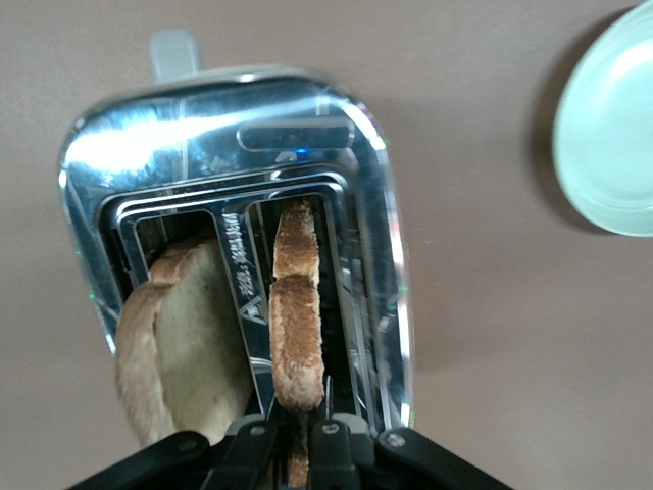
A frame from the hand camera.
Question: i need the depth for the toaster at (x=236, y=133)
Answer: 6.4 inches

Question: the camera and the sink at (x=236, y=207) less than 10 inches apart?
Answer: I can't spot any sink.

